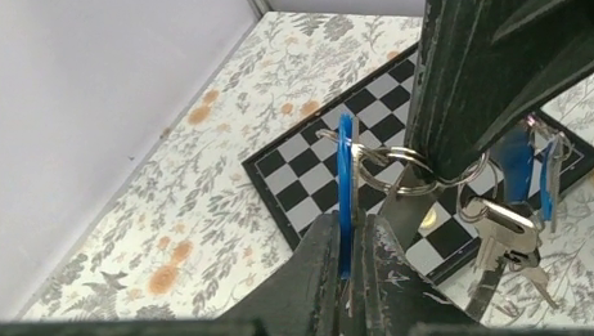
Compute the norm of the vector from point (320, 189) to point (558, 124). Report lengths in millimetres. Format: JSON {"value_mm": 280}
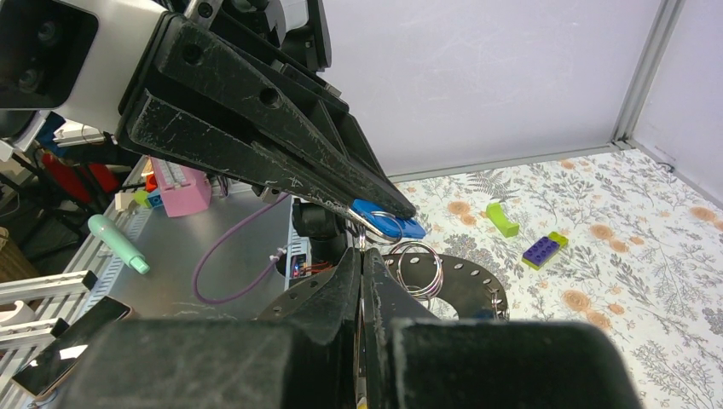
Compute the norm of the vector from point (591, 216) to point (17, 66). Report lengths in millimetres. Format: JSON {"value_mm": 820}
